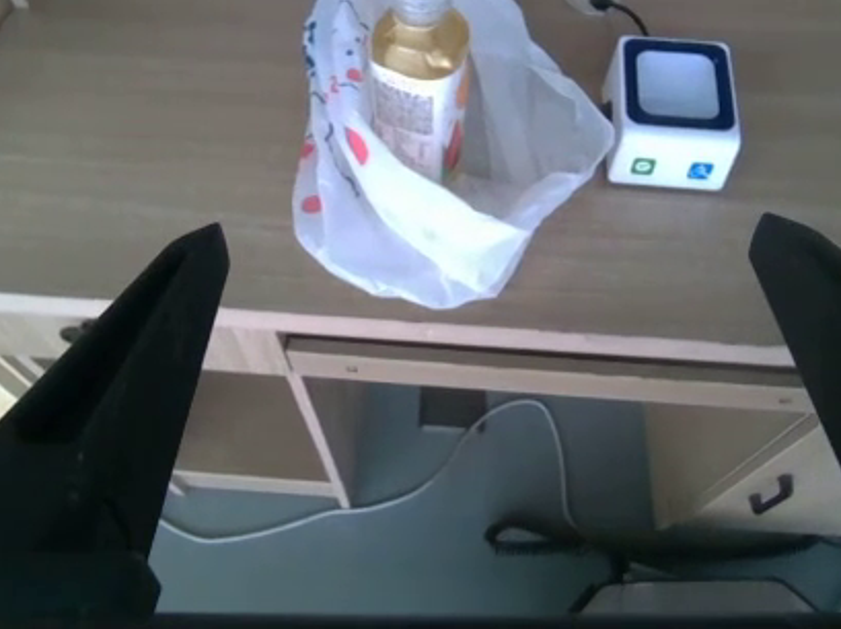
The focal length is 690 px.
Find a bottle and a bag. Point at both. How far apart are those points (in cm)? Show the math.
Bottle: pixel (420, 31), depth ≈ 42.5 cm
Bag: pixel (420, 239), depth ≈ 44.4 cm
Gap across the image ≈ 12.7 cm
Depth gap = 44.4 - 42.5 = 1.9 cm
Total distance = sqrt(gap across the image^2 + depth gap^2) = sqrt(12.7^2 + 1.9^2) = 12.8 cm
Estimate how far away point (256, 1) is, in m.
0.681
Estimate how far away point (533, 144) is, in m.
0.546
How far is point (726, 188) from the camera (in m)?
0.547
